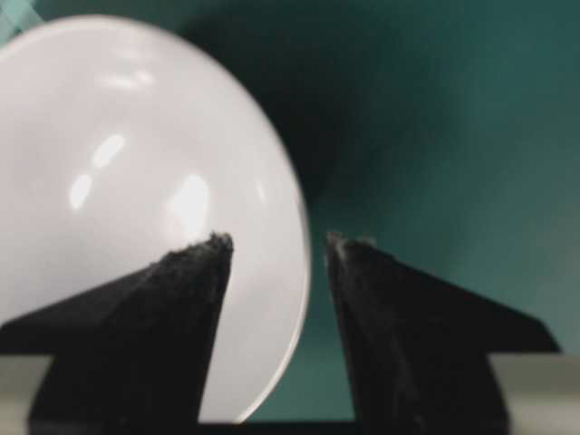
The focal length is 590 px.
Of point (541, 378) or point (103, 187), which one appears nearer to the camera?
point (541, 378)

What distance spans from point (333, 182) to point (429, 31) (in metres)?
0.07

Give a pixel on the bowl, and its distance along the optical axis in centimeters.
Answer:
(119, 200), 27.6 centimeters

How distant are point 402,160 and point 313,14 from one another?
0.07 m

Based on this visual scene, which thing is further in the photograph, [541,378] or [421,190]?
[421,190]

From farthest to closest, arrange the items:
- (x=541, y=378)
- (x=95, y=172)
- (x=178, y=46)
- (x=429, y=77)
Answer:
(x=95, y=172)
(x=429, y=77)
(x=178, y=46)
(x=541, y=378)

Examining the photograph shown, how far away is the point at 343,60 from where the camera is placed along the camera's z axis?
23.9 cm

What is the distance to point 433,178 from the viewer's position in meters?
0.24

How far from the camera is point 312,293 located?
25.9 cm

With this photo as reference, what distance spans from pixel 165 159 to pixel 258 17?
0.07m

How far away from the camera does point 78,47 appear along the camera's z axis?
211 mm

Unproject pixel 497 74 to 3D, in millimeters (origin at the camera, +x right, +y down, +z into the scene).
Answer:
(80, -58, 224)

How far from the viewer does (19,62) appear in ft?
0.70

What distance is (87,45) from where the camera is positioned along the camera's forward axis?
21.0cm

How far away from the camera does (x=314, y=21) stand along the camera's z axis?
0.24 m

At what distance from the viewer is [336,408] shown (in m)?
0.26

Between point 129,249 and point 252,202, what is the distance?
0.07 metres

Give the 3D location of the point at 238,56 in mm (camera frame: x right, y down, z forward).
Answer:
(-20, -72, 251)
